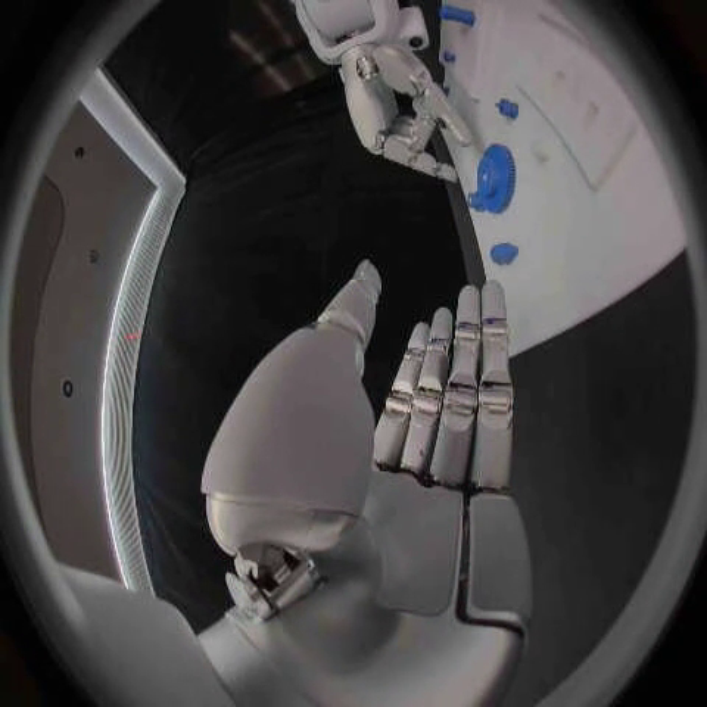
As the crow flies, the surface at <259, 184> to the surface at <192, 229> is 21 in.
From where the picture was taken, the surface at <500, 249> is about 6 in away.
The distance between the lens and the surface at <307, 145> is 38 in.
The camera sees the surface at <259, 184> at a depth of 37 in.
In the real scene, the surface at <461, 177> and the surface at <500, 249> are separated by 7 in, point to point.
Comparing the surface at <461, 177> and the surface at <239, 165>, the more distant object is the surface at <239, 165>.
